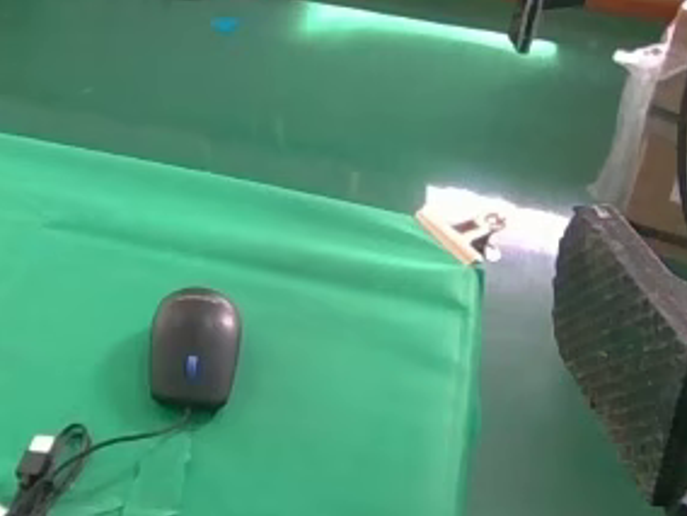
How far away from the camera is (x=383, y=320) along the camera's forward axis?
2.659ft

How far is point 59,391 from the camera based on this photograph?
0.709 m

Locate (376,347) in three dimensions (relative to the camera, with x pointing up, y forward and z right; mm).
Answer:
(-64, 788, 20)

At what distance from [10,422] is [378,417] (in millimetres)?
245

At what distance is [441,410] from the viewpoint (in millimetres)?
742

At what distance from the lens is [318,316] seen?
805 millimetres

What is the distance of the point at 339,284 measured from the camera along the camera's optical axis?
83.6 cm

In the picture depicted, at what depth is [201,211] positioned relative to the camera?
2.901ft

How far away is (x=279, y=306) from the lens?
0.809 meters

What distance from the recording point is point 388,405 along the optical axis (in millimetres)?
743

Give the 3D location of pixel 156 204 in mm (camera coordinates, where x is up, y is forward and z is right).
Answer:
(45, 885, -161)

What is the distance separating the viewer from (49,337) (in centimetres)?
74.7

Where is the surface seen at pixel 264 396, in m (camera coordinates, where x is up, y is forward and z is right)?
(-0.094, 0.731, -0.057)
